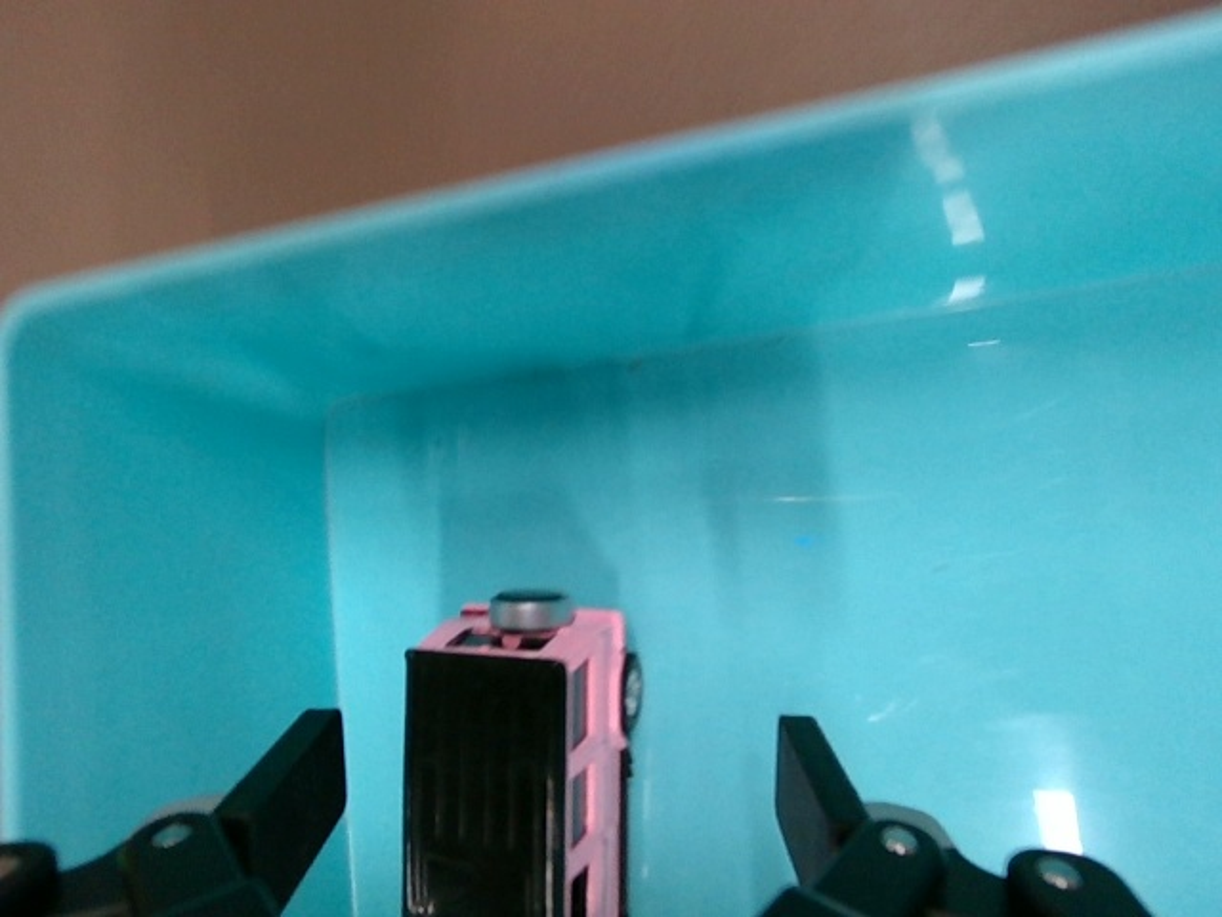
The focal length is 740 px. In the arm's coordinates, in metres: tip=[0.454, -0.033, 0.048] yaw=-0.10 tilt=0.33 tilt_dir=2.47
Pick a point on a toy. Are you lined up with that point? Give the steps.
Toy: pixel (524, 686)
Where the gripper would land: (575, 722)
Gap right in the picture ≈ -0.011 m
Gap up in the picture ≈ 0.009 m
Picture right, in the arm's axes = (cos(yaw), sin(yaw)) = (cos(-0.10), sin(-0.10)) = (0.995, -0.100)
Picture up, in the arm's axes = (-sin(yaw), cos(yaw)) = (0.100, 0.995)
Move = gap right * picture right + gap up * picture up = -0.011 * (0.995, -0.100) + 0.009 * (0.100, 0.995) = (-0.010, 0.010) m
New position = tip + move = (0.454, -0.033) + (-0.010, 0.010) = (0.444, -0.023) m
Distance to move = sqrt((-0.010)^2 + 0.010^2) = 0.014 m
Lined up (within 0.02 m)? 0.014 < 0.02, so yes
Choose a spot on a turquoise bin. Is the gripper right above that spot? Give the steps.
Turquoise bin: pixel (837, 390)
Where the gripper would land: (575, 722)
Gap right in the picture ≈ 0.061 m
Gap up in the picture ≈ 0.081 m
Picture right, in the arm's axes = (cos(yaw), sin(yaw)) = (cos(-0.10), sin(-0.10)) = (0.995, -0.100)
Picture up, in the arm's axes = (-sin(yaw), cos(yaw)) = (0.100, 0.995)
Move = gap right * picture right + gap up * picture up = 0.061 * (0.995, -0.100) + 0.081 * (0.100, 0.995) = (0.069, 0.074) m
New position = tip + move = (0.454, -0.033) + (0.069, 0.074) = (0.523, 0.041) m
Distance to move = sqrt(0.069^2 + 0.074^2) = 0.101 m
Lined up (within 0.02 m)? 0.101 >= 0.02, so no
